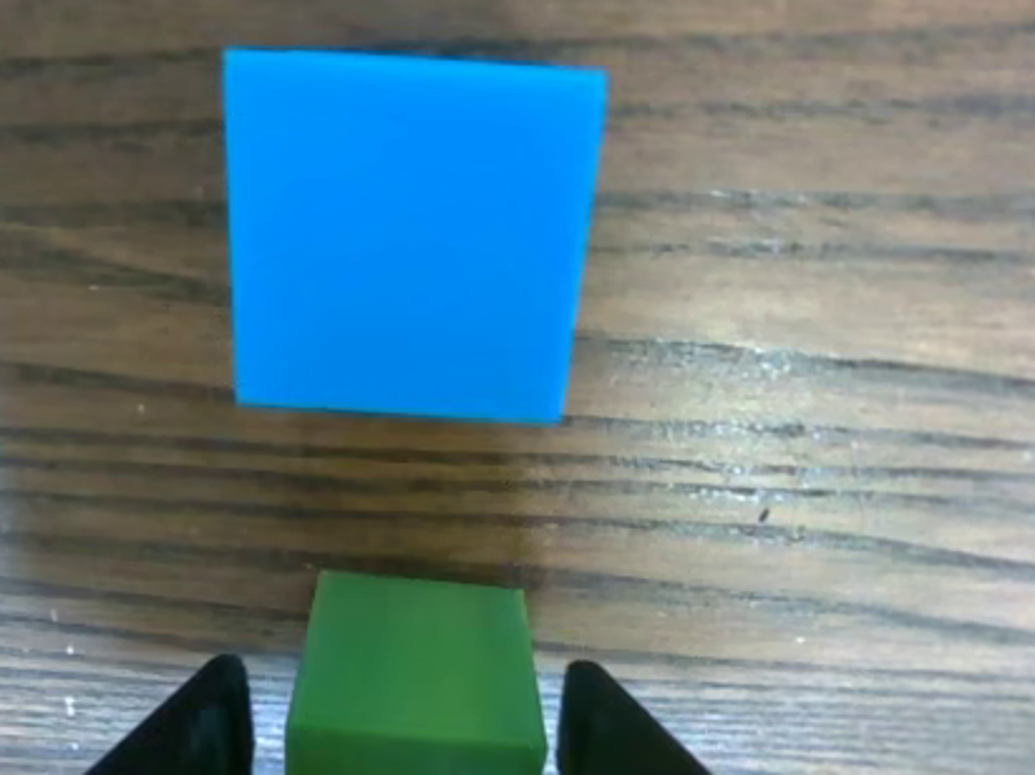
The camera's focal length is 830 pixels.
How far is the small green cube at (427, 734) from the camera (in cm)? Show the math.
Real span ≈ 2.5 cm
Edges: (288, 730), (545, 739)
Span in pixels = sqrt((545 - 288)^2 + (739 - 730)^2) = 257 px
Depth = focal length * real span / span in pixels = 830 * 2.5 / 257 = 8.1 cm
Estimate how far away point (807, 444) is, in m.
0.094
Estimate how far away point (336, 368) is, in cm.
6.4
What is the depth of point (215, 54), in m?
0.078
